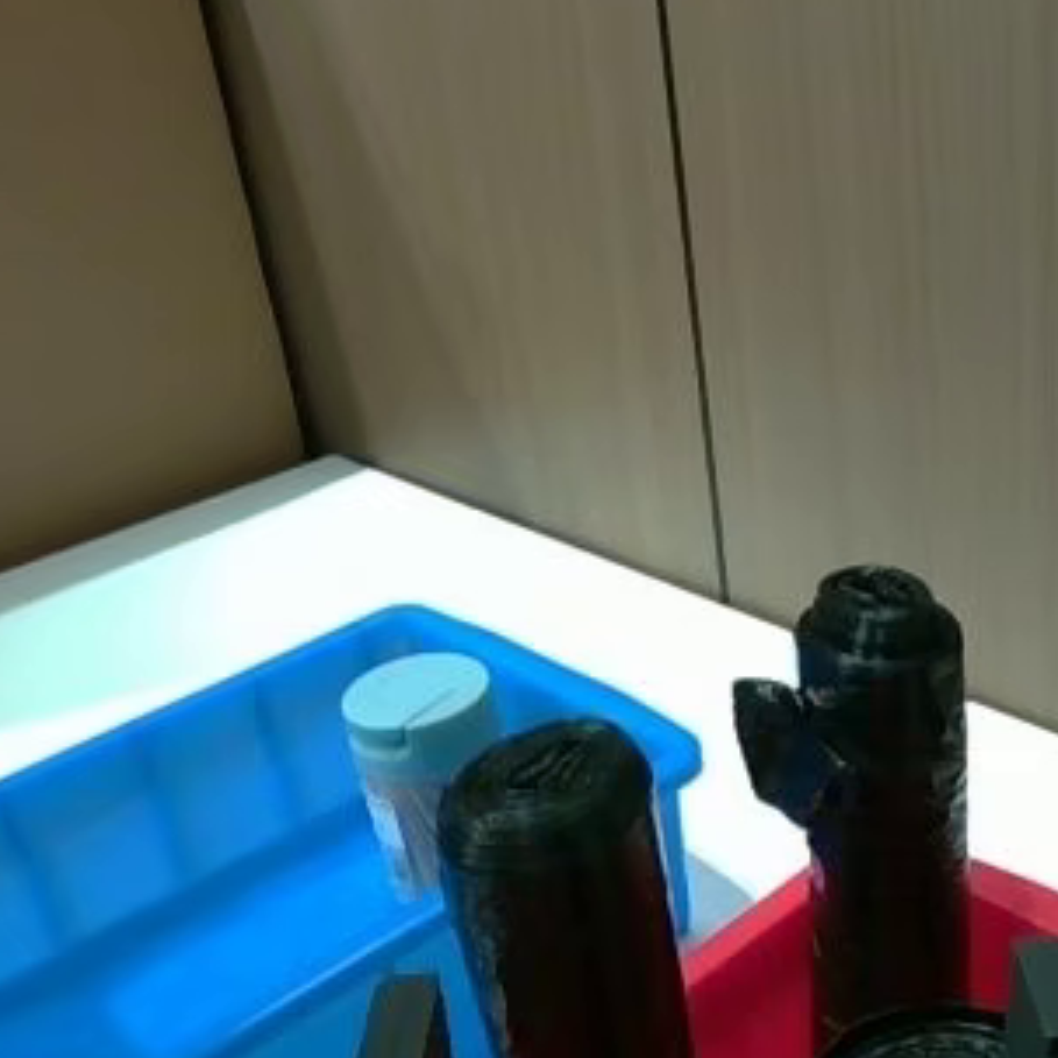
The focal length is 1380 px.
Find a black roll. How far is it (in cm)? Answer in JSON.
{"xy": [549, 846], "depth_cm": 24.6}
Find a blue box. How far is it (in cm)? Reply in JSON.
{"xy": [109, 965], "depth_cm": 46.7}
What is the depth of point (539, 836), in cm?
24.7
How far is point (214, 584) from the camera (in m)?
0.773
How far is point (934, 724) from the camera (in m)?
0.308
